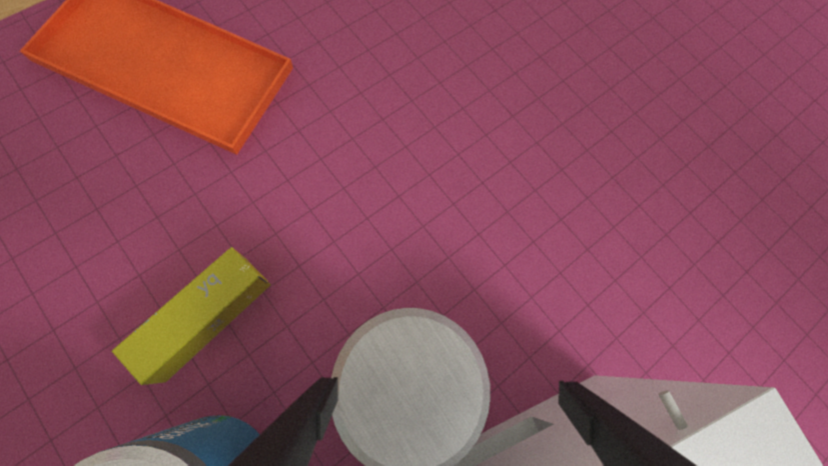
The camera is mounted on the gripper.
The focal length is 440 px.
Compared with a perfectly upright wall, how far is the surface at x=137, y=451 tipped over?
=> Around 42°
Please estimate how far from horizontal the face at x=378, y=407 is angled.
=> Around 0°
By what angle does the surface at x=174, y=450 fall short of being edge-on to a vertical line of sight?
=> Around 2°
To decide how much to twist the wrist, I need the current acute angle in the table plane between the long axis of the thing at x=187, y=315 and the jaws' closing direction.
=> Around 47°
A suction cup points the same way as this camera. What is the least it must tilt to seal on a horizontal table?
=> Around 17°
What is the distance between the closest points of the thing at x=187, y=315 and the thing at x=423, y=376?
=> Around 7 cm
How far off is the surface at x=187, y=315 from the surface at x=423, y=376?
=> Around 16 cm
